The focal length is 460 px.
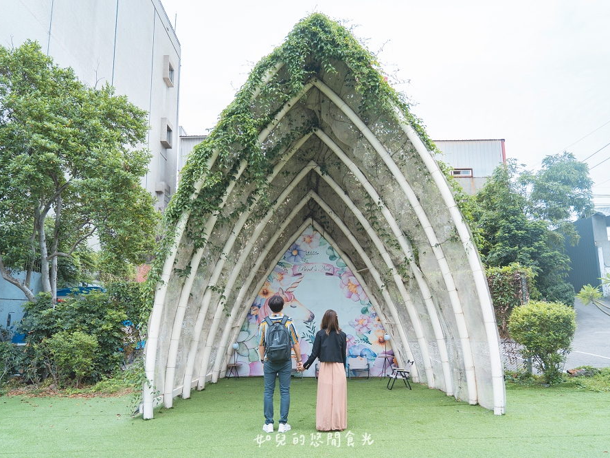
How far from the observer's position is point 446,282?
22.9ft

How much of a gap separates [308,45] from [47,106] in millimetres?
6169

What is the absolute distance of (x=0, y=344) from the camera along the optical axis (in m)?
9.93

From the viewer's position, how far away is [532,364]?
9030 millimetres

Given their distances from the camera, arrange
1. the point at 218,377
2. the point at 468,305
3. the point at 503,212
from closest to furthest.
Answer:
the point at 468,305 → the point at 218,377 → the point at 503,212

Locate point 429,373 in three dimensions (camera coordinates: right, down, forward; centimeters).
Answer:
(241, 279, 885)

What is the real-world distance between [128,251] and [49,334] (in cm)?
253

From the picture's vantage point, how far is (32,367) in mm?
9619

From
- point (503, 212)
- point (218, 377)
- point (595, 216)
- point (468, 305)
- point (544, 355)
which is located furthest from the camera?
point (595, 216)

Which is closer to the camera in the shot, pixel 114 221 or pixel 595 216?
pixel 114 221

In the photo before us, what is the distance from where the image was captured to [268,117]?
7.10 m

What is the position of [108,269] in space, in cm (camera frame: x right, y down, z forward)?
(-511, 106, 1210)

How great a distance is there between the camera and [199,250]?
7.31 meters

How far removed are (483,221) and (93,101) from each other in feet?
53.4

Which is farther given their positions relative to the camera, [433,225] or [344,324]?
[344,324]

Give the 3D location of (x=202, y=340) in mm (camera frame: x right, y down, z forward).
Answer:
(-1998, 2187, 9077)

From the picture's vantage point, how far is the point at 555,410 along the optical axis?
6.45 meters

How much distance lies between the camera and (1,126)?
32.7 ft

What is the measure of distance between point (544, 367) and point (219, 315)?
638 centimetres

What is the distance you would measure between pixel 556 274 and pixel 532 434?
56.4 feet

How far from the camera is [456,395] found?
7.51m

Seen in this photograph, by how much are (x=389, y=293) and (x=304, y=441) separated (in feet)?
17.0

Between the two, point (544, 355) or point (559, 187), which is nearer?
point (544, 355)
